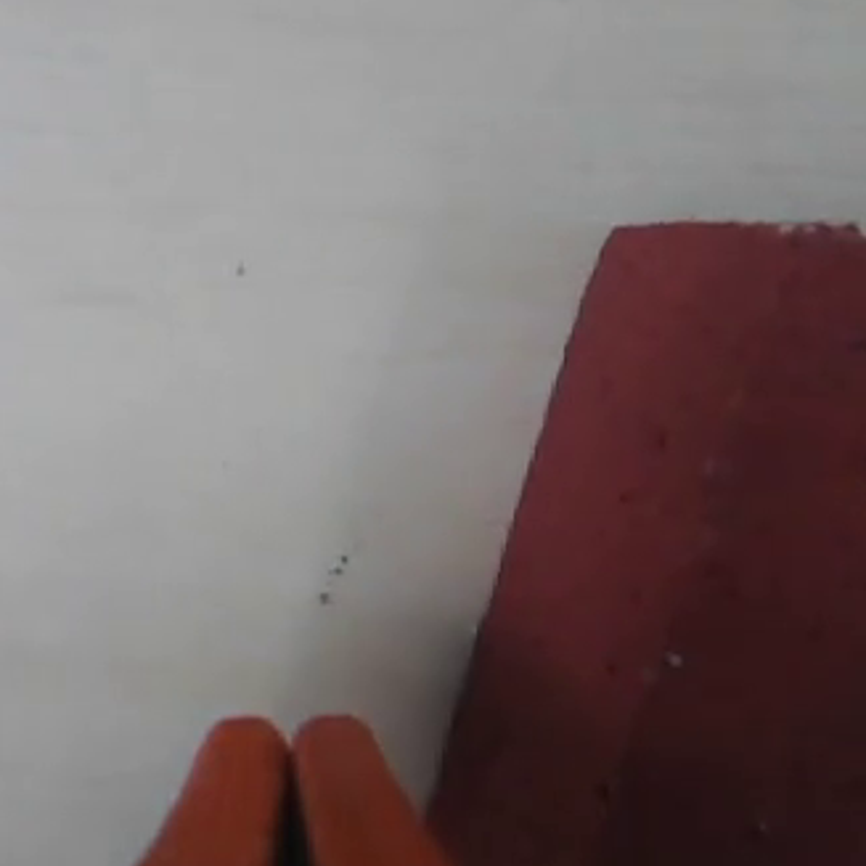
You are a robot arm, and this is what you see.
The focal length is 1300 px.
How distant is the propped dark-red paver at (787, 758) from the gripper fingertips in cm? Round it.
5
